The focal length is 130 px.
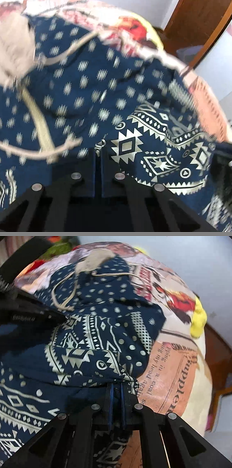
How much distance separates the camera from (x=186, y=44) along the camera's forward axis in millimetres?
1437

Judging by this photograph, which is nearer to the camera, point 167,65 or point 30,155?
point 30,155

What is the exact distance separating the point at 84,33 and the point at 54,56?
0.06 metres

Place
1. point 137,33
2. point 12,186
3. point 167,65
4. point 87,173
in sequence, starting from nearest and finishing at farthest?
1. point 87,173
2. point 12,186
3. point 167,65
4. point 137,33

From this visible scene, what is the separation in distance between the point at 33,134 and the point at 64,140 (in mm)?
42

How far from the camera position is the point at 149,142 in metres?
0.14

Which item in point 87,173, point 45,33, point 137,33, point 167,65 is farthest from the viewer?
point 137,33

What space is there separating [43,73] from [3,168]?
0.458 feet

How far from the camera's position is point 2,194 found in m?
0.09

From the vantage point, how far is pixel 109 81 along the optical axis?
0.16m

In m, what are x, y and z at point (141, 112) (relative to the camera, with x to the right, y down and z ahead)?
(0.033, -0.004, 0.160)

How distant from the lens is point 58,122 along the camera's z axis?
0.14 metres

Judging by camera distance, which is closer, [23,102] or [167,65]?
[23,102]

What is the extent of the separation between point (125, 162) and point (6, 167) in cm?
15.7

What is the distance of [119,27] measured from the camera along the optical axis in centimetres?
27.2

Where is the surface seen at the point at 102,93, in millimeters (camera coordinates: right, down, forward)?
(-16, -28, 159)

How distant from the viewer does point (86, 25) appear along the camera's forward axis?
7.83 inches

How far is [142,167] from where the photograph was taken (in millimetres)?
134

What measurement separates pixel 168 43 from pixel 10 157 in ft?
6.77

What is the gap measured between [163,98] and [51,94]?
0.15m

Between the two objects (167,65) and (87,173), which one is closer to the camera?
(87,173)

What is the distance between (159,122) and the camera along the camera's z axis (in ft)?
0.51

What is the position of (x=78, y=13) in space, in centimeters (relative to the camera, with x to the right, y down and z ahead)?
(-8.6, -27.3, 24.2)
